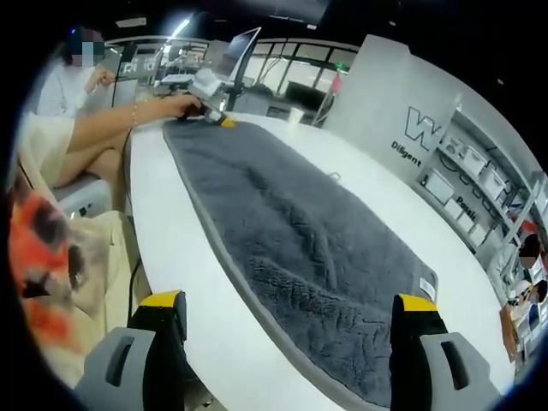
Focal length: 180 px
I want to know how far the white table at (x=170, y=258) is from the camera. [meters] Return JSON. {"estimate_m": 0.148}
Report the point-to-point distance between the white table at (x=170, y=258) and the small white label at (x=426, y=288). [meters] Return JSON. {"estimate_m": 0.388}
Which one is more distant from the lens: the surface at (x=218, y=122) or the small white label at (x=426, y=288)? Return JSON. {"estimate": "surface at (x=218, y=122)"}
